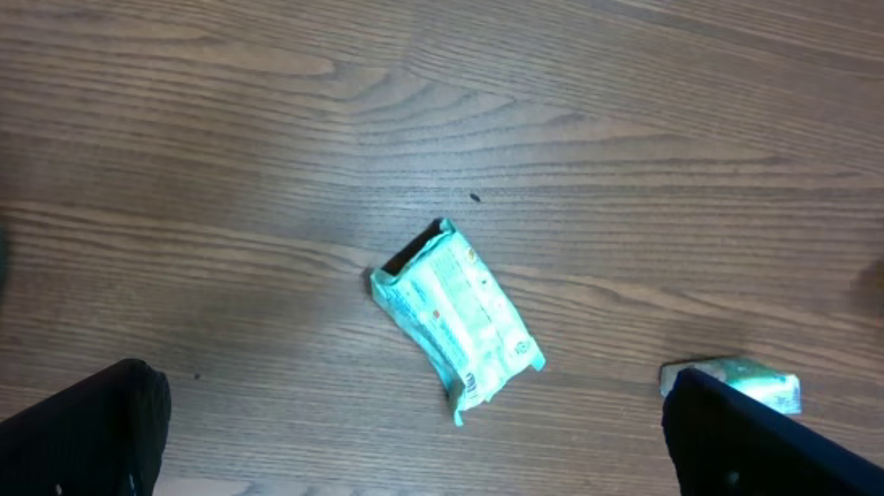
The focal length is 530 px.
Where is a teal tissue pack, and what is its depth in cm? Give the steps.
Pixel: (437, 291)
Edge pixels: (417, 343), (500, 288)
Apparent size = sqrt((500 - 417)^2 + (343 - 288)^2) = 100 px
Actual size: about 6.6 cm
Depth = focal length * actual size / apparent size = 530 * 6.6 / 100 = 35.0 cm
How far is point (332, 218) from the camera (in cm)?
35.3
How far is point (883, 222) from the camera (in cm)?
44.6
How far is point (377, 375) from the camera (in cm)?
35.8
